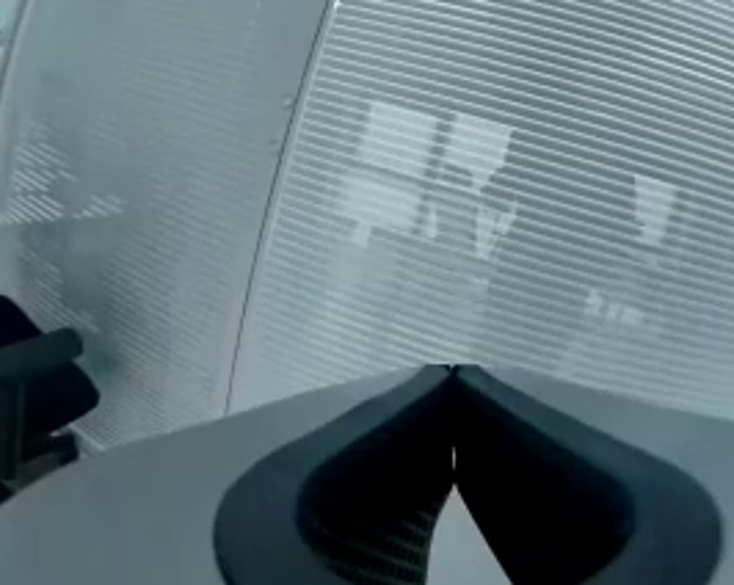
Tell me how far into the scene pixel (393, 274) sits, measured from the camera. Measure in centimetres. Relative to the camera, pixel (393, 274) sits at a depth of 84 centimeters.
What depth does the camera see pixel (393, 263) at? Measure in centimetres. From the lens, pixel (393, 263) is about 84 centimeters away.
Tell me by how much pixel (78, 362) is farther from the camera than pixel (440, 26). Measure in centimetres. The range offset of pixel (78, 362) beyond pixel (440, 26) is 52 centimeters.
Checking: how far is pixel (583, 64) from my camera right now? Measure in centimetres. Pixel (583, 64) appears at a camera distance of 63 centimeters.
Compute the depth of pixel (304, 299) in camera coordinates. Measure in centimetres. Measured from the camera, pixel (304, 299) is 91 centimeters away.
